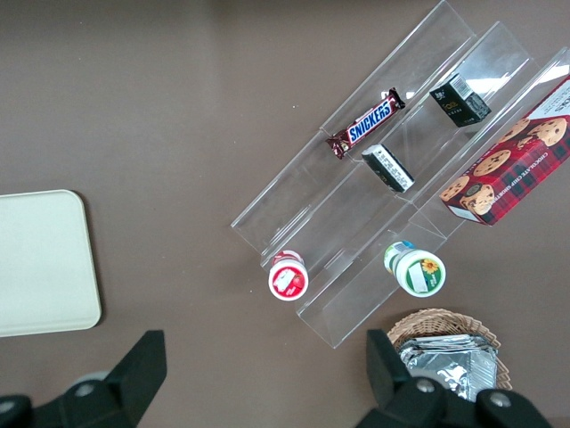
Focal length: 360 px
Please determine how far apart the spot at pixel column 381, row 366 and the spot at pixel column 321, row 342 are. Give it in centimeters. approx 57.2 cm
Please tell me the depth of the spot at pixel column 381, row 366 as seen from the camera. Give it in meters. I'd say 0.116 m.
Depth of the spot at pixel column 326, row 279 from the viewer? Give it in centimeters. That's 60.5 cm.
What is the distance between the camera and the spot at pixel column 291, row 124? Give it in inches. The camera is 23.8 in from the spot at pixel column 291, row 124.
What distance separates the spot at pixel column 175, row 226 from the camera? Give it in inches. About 24.4 in from the camera.
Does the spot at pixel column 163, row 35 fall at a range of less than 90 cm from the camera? Yes
